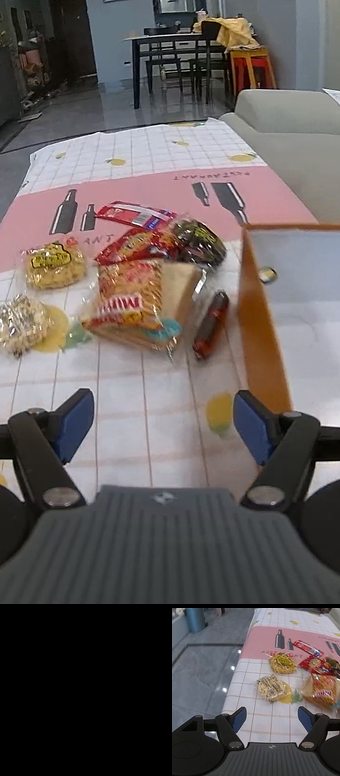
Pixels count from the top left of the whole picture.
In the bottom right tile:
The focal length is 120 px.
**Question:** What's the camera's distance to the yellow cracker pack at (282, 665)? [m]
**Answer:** 0.394

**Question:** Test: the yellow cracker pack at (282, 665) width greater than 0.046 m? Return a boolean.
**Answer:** true

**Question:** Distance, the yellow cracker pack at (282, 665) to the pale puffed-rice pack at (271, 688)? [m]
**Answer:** 0.096

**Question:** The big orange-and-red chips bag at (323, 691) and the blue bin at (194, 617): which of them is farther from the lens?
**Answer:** blue bin

